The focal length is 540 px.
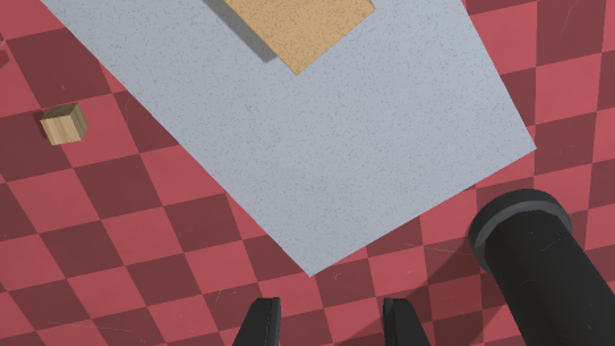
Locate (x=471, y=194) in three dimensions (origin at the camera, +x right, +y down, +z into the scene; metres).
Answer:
(0.144, 0.019, 0.468)

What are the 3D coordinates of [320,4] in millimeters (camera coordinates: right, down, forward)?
(8, -100, 320)

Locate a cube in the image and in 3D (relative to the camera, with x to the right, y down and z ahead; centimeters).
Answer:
(65, 123), at (-16.6, -3.4, 38.1)

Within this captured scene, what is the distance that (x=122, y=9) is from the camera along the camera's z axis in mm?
361

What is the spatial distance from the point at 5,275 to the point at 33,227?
60 millimetres

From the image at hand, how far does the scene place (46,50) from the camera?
373mm

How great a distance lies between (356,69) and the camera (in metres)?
0.395

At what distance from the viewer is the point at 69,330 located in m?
0.519

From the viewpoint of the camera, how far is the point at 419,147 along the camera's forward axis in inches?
17.18

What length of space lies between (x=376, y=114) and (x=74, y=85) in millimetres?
220

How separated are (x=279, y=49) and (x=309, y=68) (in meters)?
0.061

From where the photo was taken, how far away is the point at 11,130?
1.324ft

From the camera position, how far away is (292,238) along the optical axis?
478 mm

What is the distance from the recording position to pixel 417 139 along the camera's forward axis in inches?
17.01
